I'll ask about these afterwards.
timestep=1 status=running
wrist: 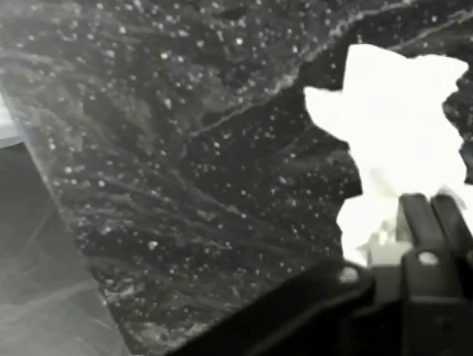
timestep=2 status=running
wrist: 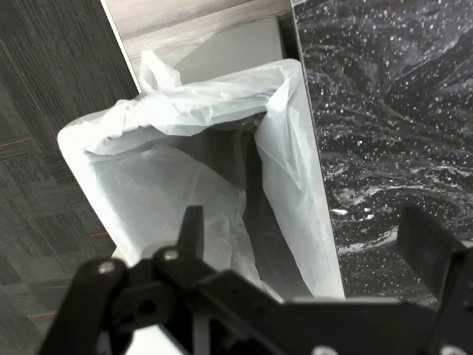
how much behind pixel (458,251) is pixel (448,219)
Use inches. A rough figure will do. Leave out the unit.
7
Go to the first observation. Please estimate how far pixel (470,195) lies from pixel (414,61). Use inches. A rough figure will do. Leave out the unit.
2
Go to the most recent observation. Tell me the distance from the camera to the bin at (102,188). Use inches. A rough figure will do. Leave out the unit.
17
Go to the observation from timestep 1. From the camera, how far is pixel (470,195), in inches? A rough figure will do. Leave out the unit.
7
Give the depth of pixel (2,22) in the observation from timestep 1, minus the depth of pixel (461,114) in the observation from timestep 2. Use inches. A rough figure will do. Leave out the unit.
-3
